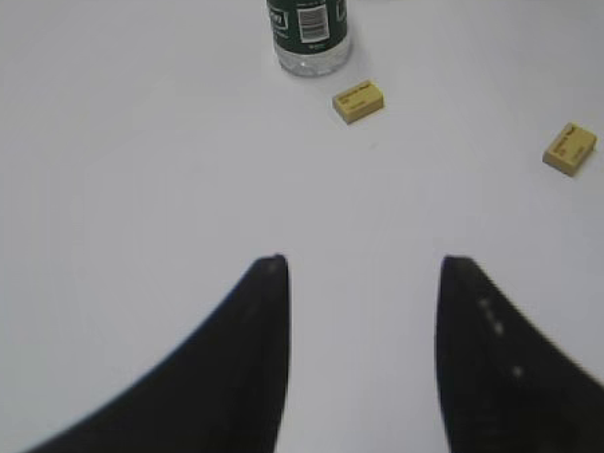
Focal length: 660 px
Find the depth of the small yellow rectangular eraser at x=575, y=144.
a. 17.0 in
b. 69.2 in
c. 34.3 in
a.
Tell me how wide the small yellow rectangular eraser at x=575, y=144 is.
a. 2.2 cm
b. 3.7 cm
a.
